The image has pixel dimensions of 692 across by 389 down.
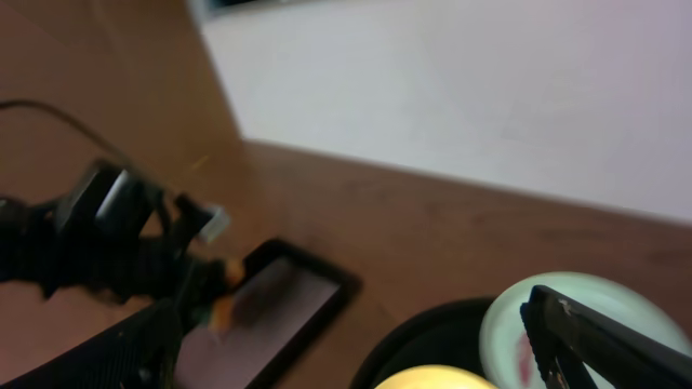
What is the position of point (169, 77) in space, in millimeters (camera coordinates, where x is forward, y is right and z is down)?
(993, -494, -330)

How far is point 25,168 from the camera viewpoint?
0.85 m

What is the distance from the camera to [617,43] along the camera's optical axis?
44.4 centimetres

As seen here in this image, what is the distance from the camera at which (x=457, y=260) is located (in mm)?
539

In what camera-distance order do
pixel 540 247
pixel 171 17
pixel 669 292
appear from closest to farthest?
pixel 669 292
pixel 540 247
pixel 171 17

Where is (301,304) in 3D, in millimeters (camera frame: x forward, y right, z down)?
(533, -63, 169)

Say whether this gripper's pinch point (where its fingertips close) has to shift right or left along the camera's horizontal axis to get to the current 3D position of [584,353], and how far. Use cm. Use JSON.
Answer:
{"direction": "right", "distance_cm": 5.1}

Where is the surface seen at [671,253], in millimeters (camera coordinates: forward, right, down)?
(468, 443, 81)

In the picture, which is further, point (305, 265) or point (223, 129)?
point (223, 129)

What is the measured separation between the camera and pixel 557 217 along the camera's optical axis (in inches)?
22.28

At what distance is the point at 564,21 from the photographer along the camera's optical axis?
465mm

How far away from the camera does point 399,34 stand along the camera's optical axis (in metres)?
0.62

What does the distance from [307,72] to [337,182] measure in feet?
0.87

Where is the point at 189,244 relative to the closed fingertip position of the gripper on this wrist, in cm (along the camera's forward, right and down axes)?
(31.6, -18.0, 2.6)

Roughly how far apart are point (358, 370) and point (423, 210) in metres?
0.32

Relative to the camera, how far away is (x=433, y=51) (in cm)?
59.8

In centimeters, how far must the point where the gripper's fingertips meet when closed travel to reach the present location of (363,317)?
42.3

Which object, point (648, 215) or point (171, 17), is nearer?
point (648, 215)

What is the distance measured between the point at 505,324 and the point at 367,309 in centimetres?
18.3

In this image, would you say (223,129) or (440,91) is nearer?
(440,91)

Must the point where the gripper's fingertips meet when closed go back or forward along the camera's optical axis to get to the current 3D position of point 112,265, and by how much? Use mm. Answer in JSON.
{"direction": "forward", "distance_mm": 249}

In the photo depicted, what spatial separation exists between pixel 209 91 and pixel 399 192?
0.70 m

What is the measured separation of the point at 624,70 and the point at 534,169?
0.634 ft

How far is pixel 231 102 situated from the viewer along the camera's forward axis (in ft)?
3.56

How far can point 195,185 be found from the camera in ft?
3.13

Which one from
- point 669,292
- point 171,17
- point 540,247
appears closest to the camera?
point 669,292

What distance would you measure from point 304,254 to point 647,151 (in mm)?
523
